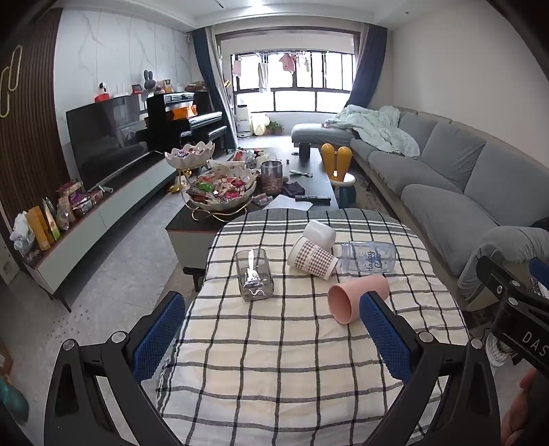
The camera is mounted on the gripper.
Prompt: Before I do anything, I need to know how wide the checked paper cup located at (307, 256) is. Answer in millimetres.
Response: About 57 millimetres across.

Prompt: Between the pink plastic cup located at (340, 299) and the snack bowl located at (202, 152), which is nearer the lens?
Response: The closer one is the pink plastic cup.

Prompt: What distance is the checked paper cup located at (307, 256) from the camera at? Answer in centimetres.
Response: About 41.4 centimetres.

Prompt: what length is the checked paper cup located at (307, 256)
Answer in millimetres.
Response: 93 millimetres or so.

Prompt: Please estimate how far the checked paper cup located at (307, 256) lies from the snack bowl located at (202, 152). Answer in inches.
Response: Looks like 19.7 inches.

